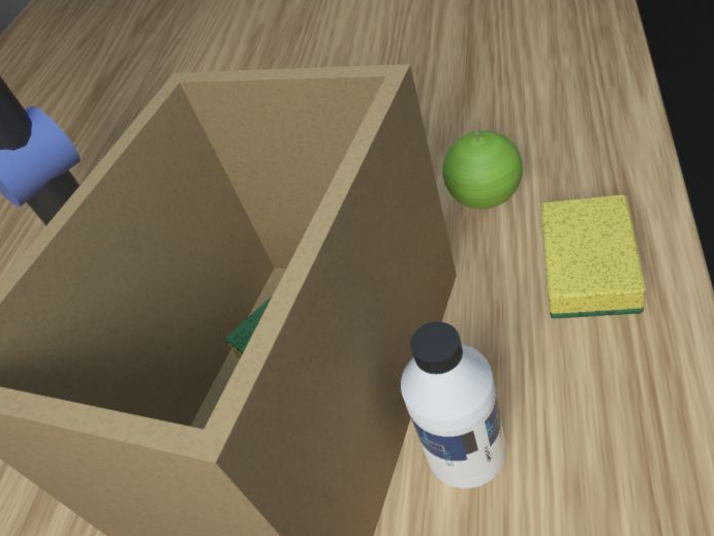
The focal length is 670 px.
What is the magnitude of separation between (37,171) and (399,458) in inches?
17.84

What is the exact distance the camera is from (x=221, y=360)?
2.004 feet

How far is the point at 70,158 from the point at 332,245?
437 mm

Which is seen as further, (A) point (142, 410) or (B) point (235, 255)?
(B) point (235, 255)

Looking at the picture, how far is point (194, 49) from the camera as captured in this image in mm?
1074

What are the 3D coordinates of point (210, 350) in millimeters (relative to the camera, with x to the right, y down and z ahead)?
(-129, 73, 594)

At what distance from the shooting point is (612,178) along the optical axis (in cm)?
65.1

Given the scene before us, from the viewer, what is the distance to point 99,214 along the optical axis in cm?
46.5

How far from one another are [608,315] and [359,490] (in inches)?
9.97

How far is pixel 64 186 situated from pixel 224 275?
0.232 meters

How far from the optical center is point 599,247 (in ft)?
1.833

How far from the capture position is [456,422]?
0.413m

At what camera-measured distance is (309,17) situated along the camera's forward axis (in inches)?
41.27

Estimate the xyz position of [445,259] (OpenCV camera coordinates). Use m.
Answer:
(0.077, -0.007, 0.582)

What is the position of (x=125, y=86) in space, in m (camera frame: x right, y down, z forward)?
(-0.355, -0.279, 1.047)

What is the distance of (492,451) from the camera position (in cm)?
45.6

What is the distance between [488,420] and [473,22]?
2.140 feet

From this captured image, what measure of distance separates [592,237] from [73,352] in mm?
415

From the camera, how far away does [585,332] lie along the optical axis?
542mm
